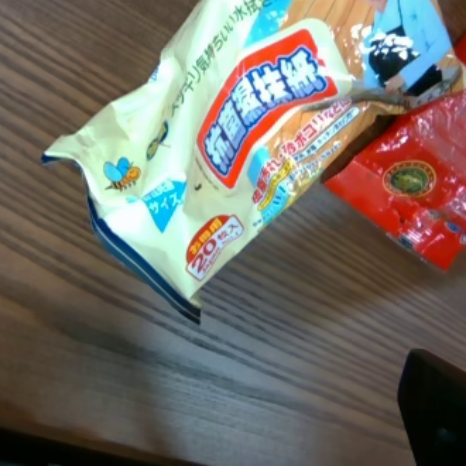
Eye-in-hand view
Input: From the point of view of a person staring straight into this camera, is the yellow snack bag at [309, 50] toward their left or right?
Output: left
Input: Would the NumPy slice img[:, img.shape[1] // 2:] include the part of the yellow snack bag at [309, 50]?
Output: yes
